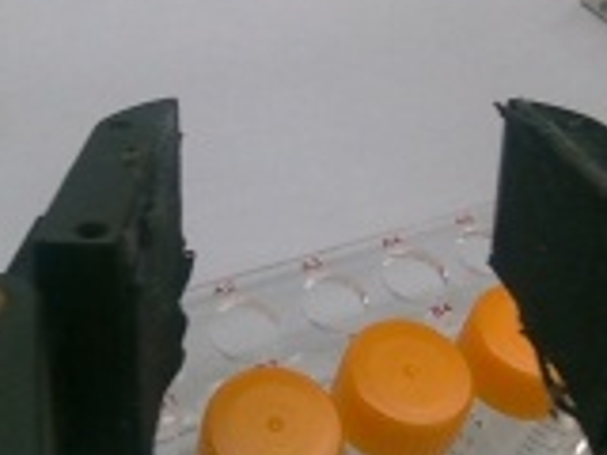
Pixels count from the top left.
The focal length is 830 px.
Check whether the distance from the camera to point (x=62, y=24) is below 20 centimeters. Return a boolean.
false
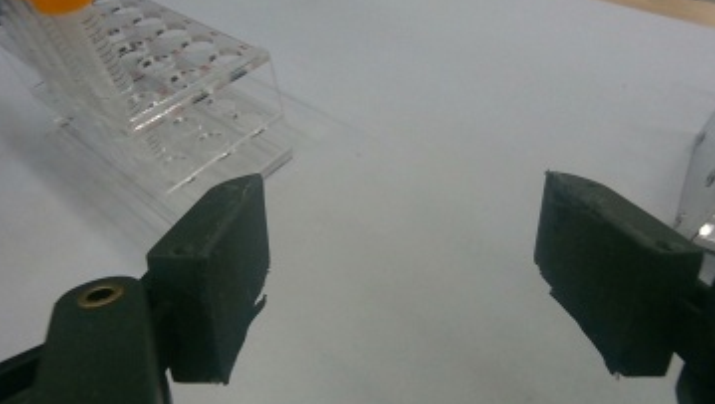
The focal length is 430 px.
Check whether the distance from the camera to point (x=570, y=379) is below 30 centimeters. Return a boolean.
true
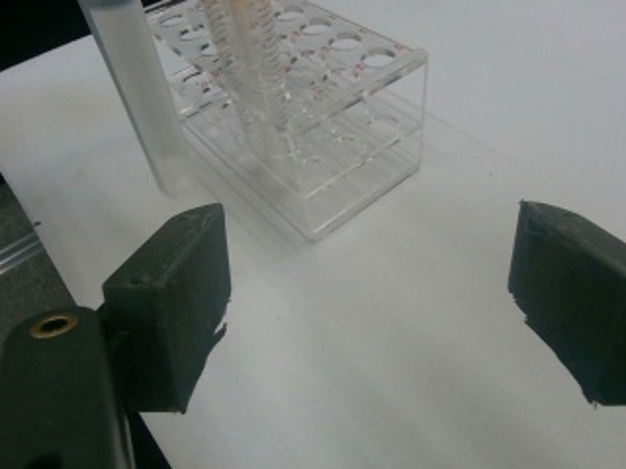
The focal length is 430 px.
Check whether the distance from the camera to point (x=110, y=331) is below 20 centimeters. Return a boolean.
true
